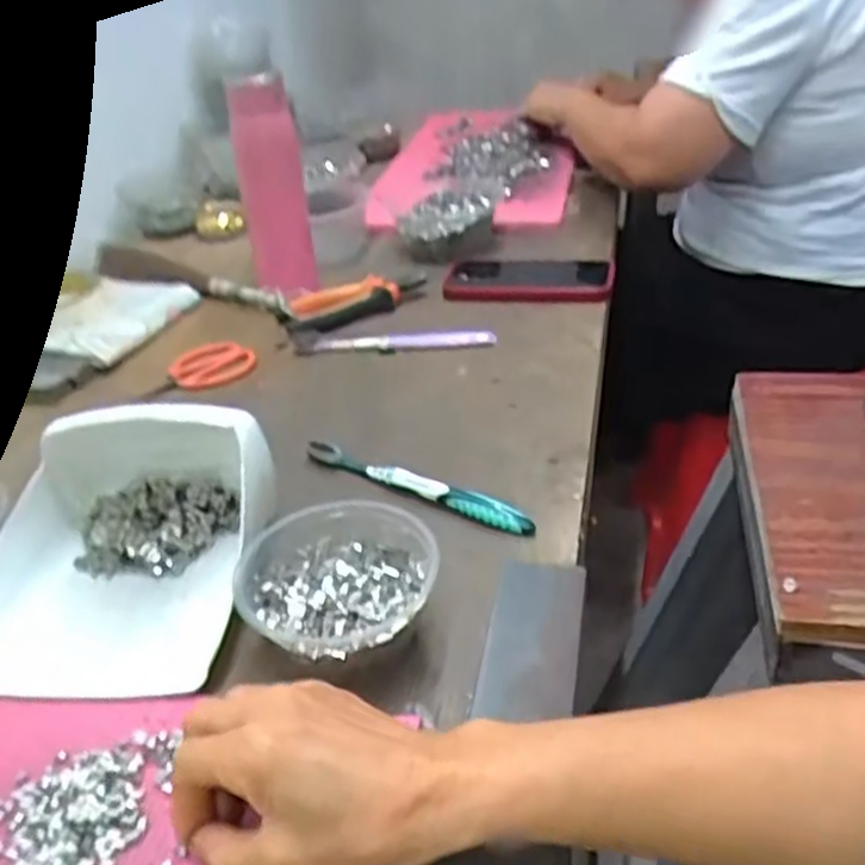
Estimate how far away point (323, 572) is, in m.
0.424
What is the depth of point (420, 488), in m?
0.558
